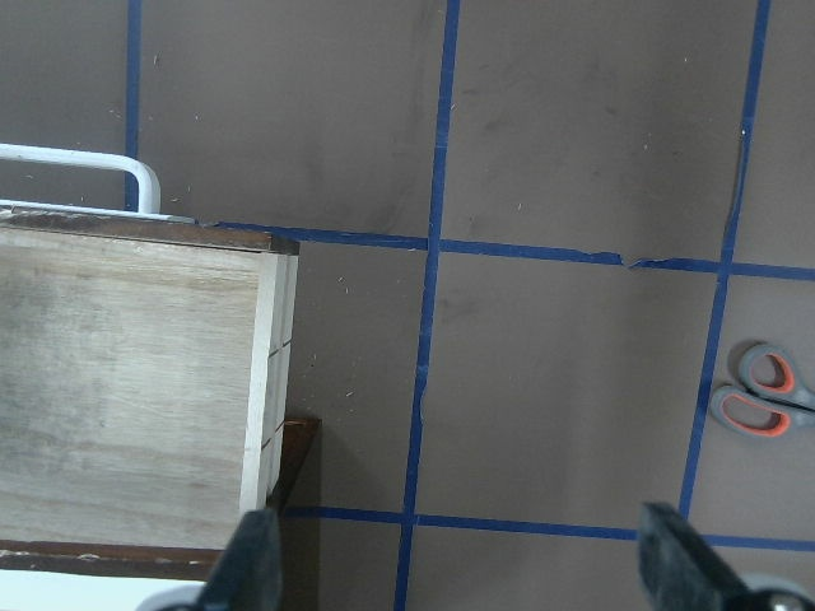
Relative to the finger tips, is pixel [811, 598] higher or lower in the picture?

Lower

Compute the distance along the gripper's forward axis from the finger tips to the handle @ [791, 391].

0.329 meters

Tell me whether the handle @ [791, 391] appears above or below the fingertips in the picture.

Above

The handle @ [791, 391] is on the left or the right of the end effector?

Right

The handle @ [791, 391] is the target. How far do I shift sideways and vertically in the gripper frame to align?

0.302 meters right, 0.046 meters down

